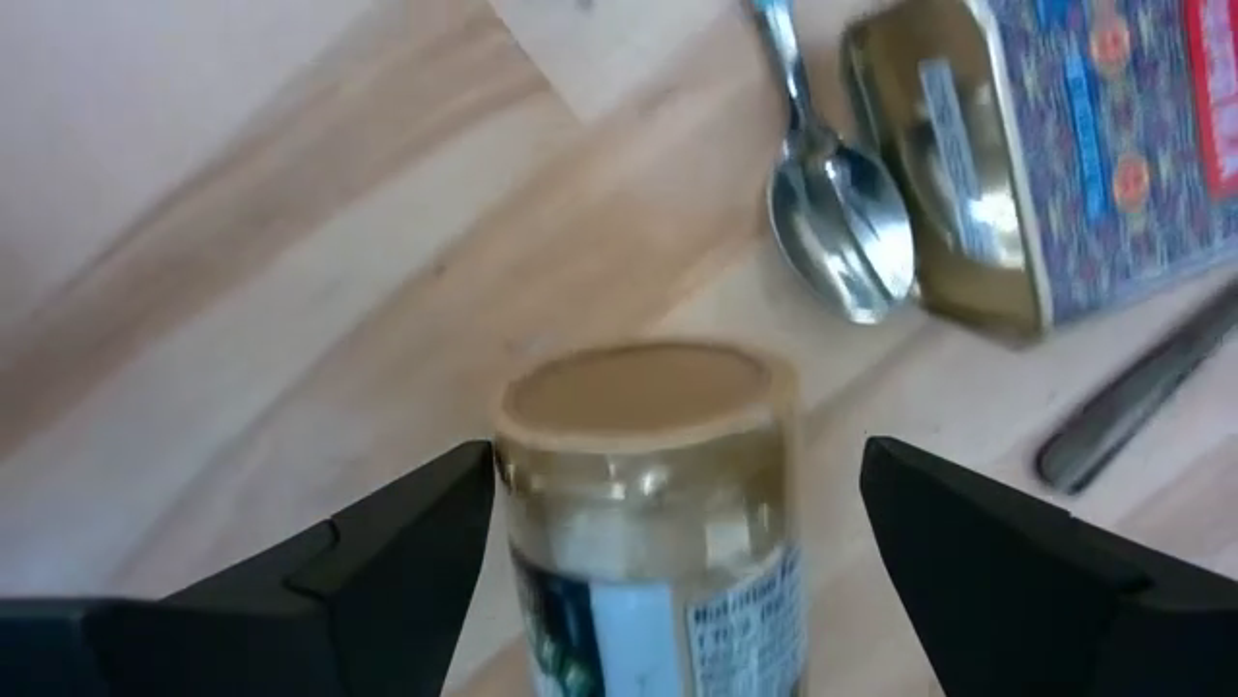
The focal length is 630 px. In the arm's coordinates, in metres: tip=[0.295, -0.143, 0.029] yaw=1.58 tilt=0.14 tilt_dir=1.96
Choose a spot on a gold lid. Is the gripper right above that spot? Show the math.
Gold lid: at (648, 506)
Where the gripper would land: (682, 463)
Offset right in the picture ≈ -0.008 m
Offset up in the picture ≈ 0.001 m
Picture right, in the arm's axes = (cos(yaw), sin(yaw)) = (cos(1.58), sin(1.58)) = (-0.009, 1.000)
Picture up, in the arm's axes = (-sin(yaw), cos(yaw)) = (-1.000, -0.009)
Move = offset right × picture right + offset up × picture up = -0.008 × (-0.009, 1.000) + 0.001 × (-1.000, -0.009) = (-0.001, -0.008) m
Target = tip + move = (0.295, -0.143) + (-0.001, -0.008) = (0.294, -0.151) m
Length of the move = √((-0.001)² + (-0.008)²) = 0.008 m
Lined up (within 0.02 m)? 0.008 < 0.02, so yes
